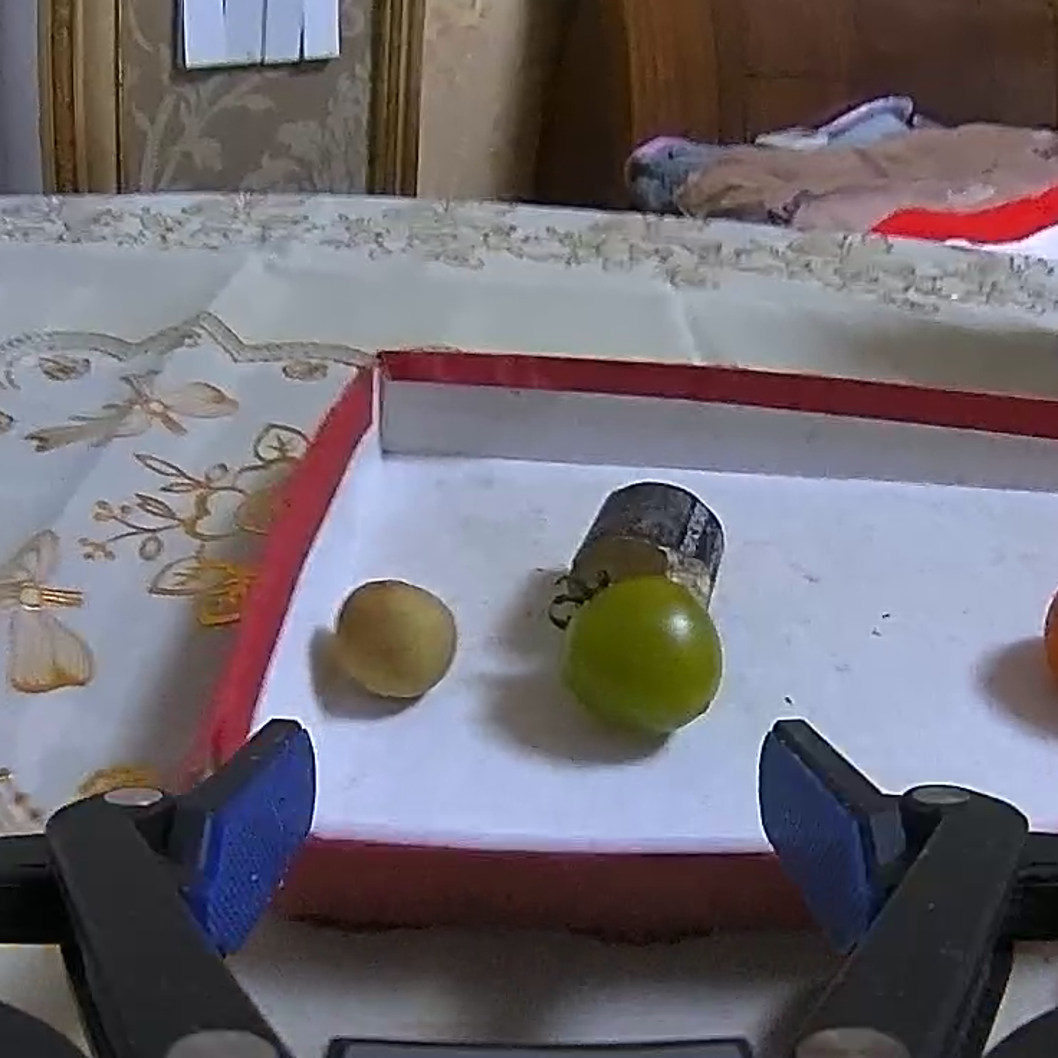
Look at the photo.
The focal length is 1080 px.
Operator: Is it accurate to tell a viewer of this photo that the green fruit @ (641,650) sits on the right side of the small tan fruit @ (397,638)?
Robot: Yes.
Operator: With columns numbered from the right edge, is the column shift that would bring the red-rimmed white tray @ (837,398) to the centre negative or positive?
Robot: Positive.
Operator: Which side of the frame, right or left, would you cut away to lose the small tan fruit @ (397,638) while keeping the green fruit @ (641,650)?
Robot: Left.
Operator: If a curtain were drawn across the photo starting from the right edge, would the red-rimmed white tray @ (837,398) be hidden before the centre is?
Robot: Yes.
